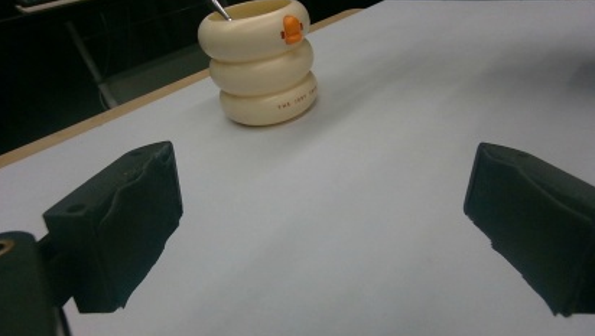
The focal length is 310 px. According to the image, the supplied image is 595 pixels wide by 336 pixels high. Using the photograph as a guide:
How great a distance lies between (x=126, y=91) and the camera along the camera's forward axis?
160.4cm

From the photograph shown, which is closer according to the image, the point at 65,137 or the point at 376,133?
the point at 376,133

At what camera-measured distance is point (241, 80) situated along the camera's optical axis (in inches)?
10.75

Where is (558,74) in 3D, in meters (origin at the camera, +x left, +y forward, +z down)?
(-0.256, 0.303, -0.092)

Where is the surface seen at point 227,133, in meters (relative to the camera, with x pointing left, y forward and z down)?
(0.069, 0.312, -0.034)

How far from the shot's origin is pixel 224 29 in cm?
25.4

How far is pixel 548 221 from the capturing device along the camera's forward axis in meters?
0.066

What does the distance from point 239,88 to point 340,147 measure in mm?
104

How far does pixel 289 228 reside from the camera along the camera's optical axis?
7.84 inches

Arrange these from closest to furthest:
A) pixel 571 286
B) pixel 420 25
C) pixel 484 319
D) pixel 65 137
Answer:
pixel 571 286 < pixel 484 319 < pixel 65 137 < pixel 420 25

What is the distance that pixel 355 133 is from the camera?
27.5 centimetres

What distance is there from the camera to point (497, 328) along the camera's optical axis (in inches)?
5.24

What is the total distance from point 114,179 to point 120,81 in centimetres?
177.6

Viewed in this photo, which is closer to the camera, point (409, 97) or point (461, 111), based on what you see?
point (461, 111)

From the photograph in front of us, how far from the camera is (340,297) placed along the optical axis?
15.6 cm

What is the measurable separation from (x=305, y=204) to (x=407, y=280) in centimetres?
8.3

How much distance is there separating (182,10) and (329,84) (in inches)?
66.14

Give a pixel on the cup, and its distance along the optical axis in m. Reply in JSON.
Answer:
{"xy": [259, 61], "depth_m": 0.267}
